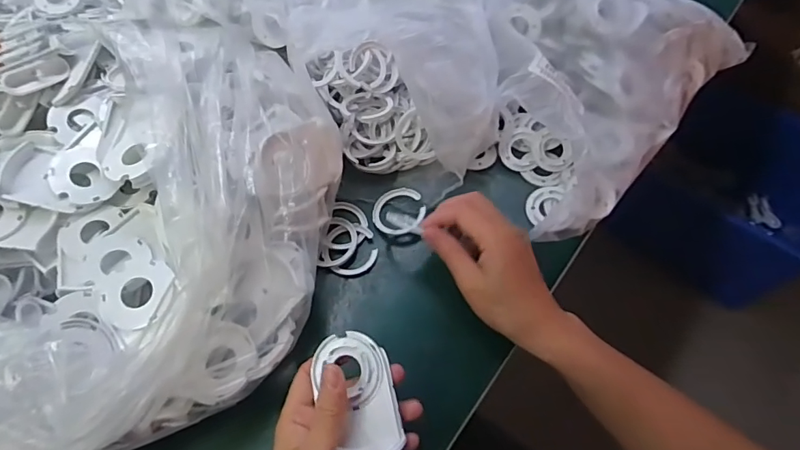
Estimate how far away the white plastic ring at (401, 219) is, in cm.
45.3
